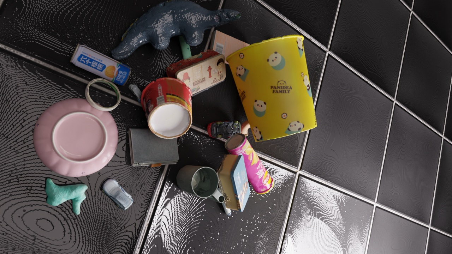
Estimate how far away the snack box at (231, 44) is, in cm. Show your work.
Endpoints: (214, 31), (248, 45)
Actual span ≈ 11.8 cm
Apparent span = √((248 - 214)² + (45 - 31)²) = 37 px
Focal length ≈ 320 px
Depth = focal length · actual span / apparent span = 320 · 11.8 / 37 = 102.1 cm
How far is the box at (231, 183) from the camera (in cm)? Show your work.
Endpoints: (228, 154), (240, 211)
Actual span ≈ 17.3 cm
Apparent span = √((240 - 228)² + (211 - 154)²) = 58 px
Depth = focal length · actual span / apparent span = 320 · 17.3 / 58 = 95.4 cm
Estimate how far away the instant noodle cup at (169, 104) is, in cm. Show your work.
Endpoints: (166, 77), (166, 138)
Actual span ≈ 15.8 cm
Apparent span = 138 - 77 = 61 px
Depth = focal length · actual span / apparent span = 320 · 15.8 / 61 = 82.9 cm
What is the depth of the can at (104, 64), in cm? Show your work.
Endpoints: (73, 52), (128, 77)
Actual span ≈ 15.0 cm
Apparent span = √((128 - 73)² + (77 - 52)²) = 60 px
Depth = focal length · actual span / apparent span = 320 · 15.0 / 60 = 80.0 cm
